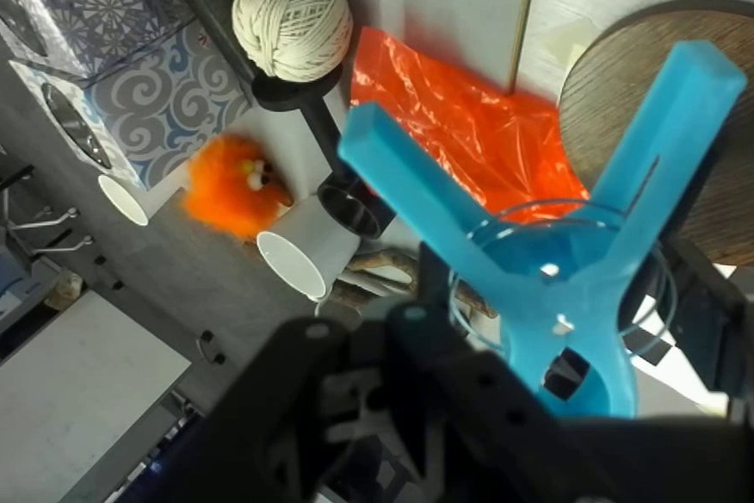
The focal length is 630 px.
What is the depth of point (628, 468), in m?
0.087
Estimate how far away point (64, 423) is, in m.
4.716
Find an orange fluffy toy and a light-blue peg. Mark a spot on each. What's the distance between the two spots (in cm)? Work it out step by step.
Orange fluffy toy: pixel (232, 185), depth ≈ 65.2 cm
Light-blue peg: pixel (559, 297), depth ≈ 16.3 cm
Gap in the image plane ≈ 24.2 cm
Depth gap = 65.2 − 16.3 = 48.9 cm
Distance = √(gap in the image plane² + depth gap²) = √(24.2² + 48.9²) = 54.6 cm
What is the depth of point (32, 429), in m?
4.673
